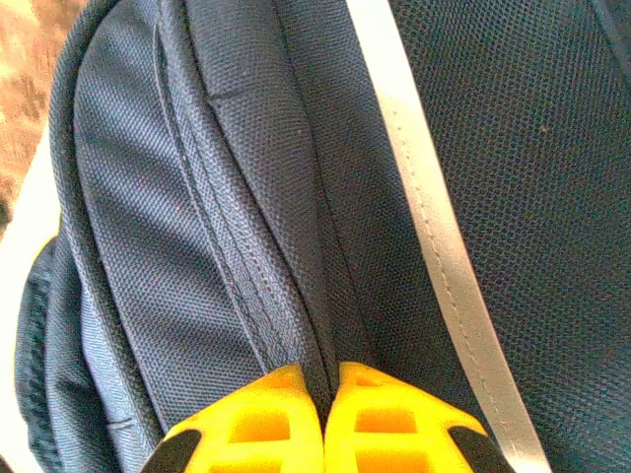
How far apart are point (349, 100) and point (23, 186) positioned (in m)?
0.605

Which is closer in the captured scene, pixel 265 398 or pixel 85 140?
pixel 265 398

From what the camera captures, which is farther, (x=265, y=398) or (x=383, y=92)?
(x=383, y=92)

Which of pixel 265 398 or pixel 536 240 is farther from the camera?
pixel 536 240

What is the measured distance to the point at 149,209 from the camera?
109 millimetres

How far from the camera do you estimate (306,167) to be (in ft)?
0.319

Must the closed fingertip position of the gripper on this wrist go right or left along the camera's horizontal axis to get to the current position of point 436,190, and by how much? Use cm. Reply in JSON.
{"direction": "right", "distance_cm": 3.3}

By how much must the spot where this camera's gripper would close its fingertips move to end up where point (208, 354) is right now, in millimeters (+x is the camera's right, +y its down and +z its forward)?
(-31, -3, 12)

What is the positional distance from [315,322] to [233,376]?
0.034 meters

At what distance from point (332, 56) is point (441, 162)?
47 mm

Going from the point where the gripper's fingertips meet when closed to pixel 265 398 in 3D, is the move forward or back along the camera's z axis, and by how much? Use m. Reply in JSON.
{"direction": "back", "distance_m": 0.021}

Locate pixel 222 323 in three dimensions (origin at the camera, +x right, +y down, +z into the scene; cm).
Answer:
(-2.6, 2.4, 10.5)

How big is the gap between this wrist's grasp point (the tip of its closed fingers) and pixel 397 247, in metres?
0.046

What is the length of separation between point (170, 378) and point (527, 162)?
0.120 metres

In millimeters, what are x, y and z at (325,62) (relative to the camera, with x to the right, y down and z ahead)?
(2, -54, 119)

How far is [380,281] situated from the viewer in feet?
0.383

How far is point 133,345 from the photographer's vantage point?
10.5 centimetres

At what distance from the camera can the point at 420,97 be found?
0.374 ft

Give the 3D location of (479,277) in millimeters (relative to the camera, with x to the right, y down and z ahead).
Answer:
(46, 12, 111)

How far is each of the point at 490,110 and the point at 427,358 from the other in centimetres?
7.7

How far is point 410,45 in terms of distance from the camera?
11.5cm

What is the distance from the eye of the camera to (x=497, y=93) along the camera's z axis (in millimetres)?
116

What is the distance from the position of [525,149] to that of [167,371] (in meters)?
0.122

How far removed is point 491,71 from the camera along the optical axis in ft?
0.385

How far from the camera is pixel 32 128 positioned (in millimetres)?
581
